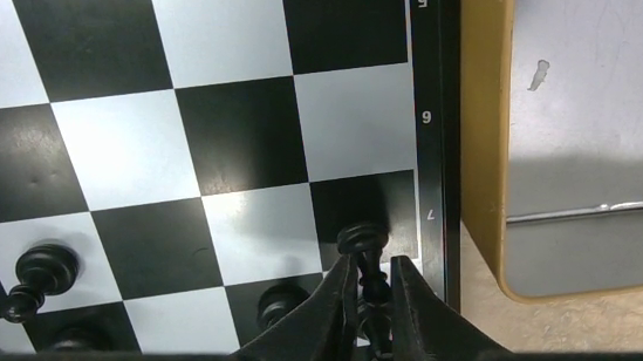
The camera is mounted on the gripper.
Straight-line range from the fingertips to the pawn at (47, 267): 0.09 m.
